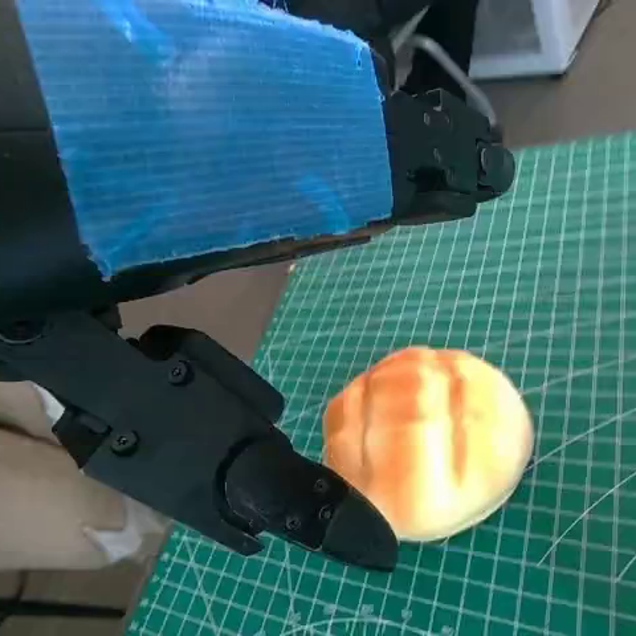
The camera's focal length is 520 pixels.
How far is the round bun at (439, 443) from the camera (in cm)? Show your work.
Real size ≈ 6.9 cm
Edges: (367, 370), (500, 505)
Apparent size = √((500 - 367)² + (505 - 370)²) = 190 px
Distance from the camera = focal length · real size / apparent size = 520 · 6.9 / 190 = 18.9 cm
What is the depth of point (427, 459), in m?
0.172
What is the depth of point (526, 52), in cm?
145.8
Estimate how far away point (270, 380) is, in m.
0.287
